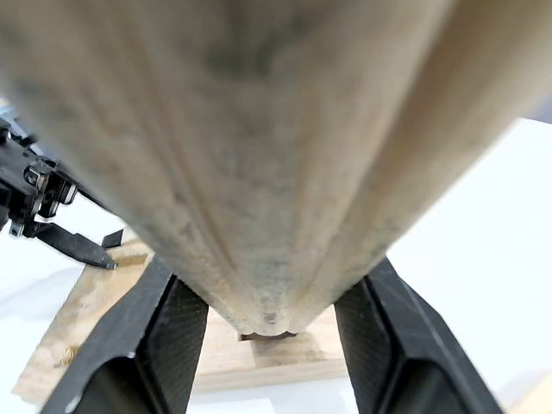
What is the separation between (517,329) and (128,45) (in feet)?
0.740

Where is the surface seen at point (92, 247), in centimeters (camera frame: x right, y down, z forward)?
(-18.0, 2.3, 26.3)

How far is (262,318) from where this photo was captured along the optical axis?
85mm

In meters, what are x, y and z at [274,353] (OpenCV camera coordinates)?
(0.001, 0.077, 0.155)

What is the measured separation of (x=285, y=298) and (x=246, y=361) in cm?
10.5

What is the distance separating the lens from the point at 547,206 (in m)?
0.210

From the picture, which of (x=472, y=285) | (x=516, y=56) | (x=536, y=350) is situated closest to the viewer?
(x=516, y=56)

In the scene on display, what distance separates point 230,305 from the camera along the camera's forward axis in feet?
0.254

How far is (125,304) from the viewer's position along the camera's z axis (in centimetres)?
6.1

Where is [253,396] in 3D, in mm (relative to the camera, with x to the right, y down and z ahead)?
(-12, 107, 163)

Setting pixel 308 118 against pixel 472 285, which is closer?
pixel 308 118

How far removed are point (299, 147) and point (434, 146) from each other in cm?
2.1

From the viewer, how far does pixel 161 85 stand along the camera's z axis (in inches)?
1.34

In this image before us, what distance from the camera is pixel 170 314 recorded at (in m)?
0.062

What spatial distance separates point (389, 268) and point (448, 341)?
1.9 cm

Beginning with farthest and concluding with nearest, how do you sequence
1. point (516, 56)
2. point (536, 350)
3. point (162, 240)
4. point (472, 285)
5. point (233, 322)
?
point (472, 285)
point (536, 350)
point (233, 322)
point (162, 240)
point (516, 56)

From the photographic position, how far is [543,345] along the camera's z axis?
148 millimetres

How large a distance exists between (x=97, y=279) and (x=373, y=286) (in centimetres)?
26.2

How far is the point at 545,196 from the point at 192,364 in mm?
295

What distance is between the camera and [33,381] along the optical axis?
0.176m

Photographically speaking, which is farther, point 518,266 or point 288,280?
point 518,266

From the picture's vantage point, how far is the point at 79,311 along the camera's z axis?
0.217m
